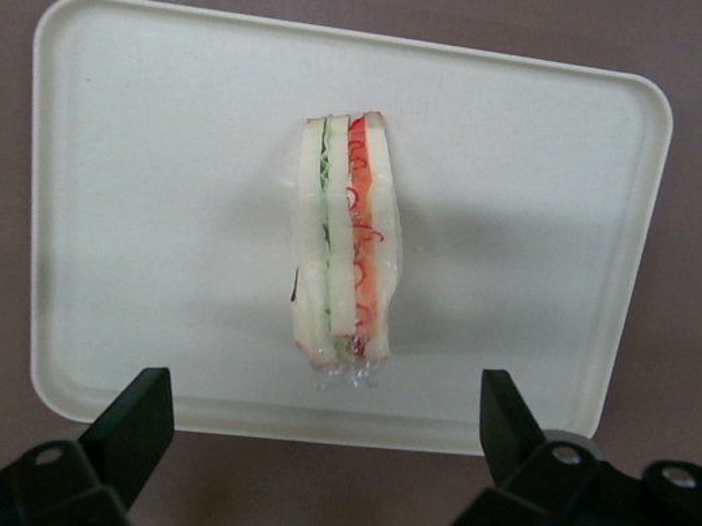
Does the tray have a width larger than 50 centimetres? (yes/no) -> No
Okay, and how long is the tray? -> Approximately 38.0 centimetres
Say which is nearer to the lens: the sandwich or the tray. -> The sandwich
